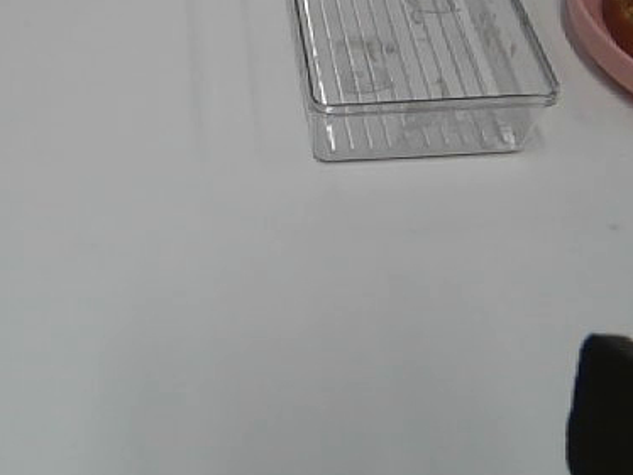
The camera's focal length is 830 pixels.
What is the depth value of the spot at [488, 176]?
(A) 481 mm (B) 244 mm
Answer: A
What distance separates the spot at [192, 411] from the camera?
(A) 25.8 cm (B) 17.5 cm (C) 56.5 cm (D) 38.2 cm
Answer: D
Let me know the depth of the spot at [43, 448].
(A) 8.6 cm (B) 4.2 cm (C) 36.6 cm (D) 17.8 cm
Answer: C
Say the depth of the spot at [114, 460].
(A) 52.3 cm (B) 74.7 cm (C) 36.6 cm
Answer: C
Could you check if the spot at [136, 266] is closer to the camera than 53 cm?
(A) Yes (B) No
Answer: A
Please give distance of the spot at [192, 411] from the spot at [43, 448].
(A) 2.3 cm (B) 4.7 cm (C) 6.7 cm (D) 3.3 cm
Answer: C
